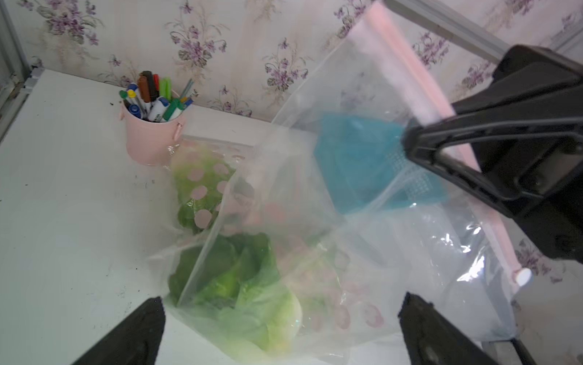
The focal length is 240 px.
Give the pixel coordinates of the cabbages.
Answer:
(237, 288)

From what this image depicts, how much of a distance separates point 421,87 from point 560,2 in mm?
843

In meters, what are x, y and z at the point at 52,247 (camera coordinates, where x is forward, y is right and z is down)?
(0.346, -0.345, 0.087)

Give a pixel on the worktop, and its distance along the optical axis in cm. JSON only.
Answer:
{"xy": [34, 220], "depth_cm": 35.0}

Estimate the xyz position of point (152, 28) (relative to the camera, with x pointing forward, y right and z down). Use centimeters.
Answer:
(45.6, -27.2, -28.2)

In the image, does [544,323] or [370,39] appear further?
[544,323]

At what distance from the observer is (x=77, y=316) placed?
325mm

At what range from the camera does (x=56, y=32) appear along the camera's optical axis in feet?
1.403

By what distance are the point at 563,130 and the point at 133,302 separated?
1.529 ft

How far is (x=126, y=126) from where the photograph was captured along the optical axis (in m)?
0.392

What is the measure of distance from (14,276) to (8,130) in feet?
0.780

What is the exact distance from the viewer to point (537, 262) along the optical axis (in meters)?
0.699

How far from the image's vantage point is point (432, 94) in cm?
10.8

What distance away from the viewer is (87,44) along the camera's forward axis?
45.4 cm

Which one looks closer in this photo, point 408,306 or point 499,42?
point 408,306

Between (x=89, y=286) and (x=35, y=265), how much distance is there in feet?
0.244

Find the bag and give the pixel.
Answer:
(291, 220)

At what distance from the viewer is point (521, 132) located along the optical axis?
0.110 metres

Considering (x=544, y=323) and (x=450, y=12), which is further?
(x=544, y=323)

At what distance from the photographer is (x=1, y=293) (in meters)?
0.303

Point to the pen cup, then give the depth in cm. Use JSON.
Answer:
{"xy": [154, 133], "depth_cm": 38.7}

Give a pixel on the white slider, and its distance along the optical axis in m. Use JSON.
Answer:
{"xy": [523, 277], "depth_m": 0.171}
